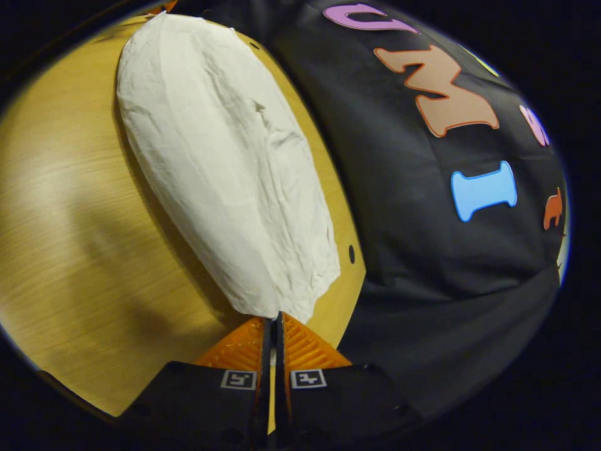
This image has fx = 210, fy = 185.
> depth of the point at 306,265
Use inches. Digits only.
10
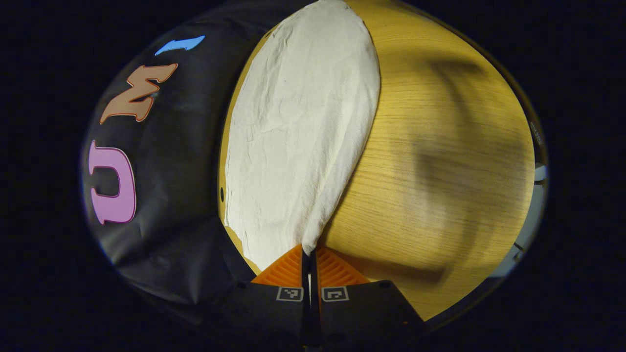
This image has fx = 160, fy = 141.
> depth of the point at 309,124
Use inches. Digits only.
5
